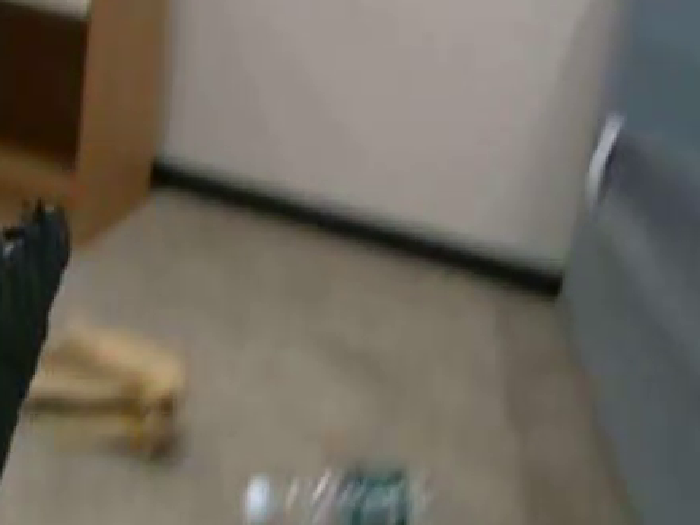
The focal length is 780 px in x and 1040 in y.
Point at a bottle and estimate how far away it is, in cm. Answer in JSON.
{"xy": [339, 505], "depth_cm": 72.6}
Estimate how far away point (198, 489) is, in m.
0.765
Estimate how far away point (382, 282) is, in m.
1.384
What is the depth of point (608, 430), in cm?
95.6
